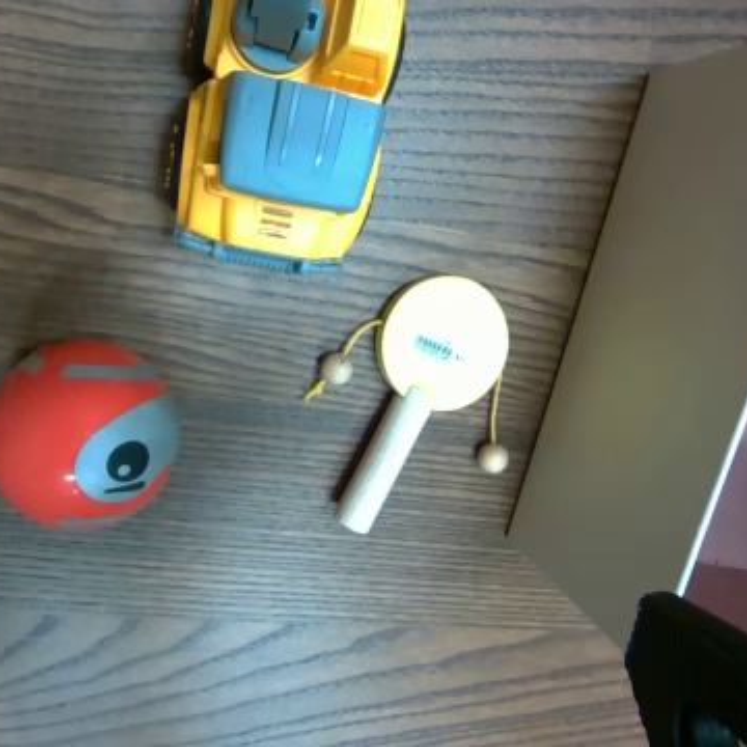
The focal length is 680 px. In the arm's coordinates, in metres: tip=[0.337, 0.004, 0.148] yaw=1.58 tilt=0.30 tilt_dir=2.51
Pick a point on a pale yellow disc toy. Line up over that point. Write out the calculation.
Pale yellow disc toy: pixel (443, 339)
Where the gripper would land: (225, 377)
Gap right in the picture: about 0.078 m
Gap up in the picture: about 0.014 m
Picture right, in the arm's axes = (cos(yaw), sin(yaw)) = (cos(1.58), sin(1.58)) = (-0.009, 1.000)
Picture up, in the arm's axes = (-sin(yaw), cos(yaw)) = (-1.000, -0.009)
Move = gap right * picture right + gap up * picture up = 0.078 * (-0.009, 1.000) + 0.014 * (-1.000, -0.009) = (-0.015, 0.078) m
Goal = tip + move = (0.337, 0.004) + (-0.015, 0.078) = (0.322, 0.082) m
Distance to move = sqrt((-0.015)^2 + 0.078^2) = 0.079 m
Lined up before the move (within 0.02 m)? 0.079 >= 0.02, so no
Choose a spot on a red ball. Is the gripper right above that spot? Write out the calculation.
Red ball: pixel (84, 422)
Where the gripper would land: (225, 377)
Gap right in the picture: about -0.043 m
Gap up in the picture: about 0.001 m
Picture right, in the arm's axes = (cos(yaw), sin(yaw)) = (cos(1.58), sin(1.58)) = (-0.009, 1.000)
Picture up, in the arm's axes = (-sin(yaw), cos(yaw)) = (-1.000, -0.009)
Move = gap right * picture right + gap up * picture up = -0.043 * (-0.009, 1.000) + 0.001 * (-1.000, -0.009) = (-0.001, -0.043) m
Goal = tip + move = (0.337, 0.004) + (-0.001, -0.043) = (0.336, -0.039) m
Distance to move = sqrt((-0.001)^2 + (-0.043)^2) = 0.043 m
Lined up (within 0.02 m)? 0.043 >= 0.02, so no
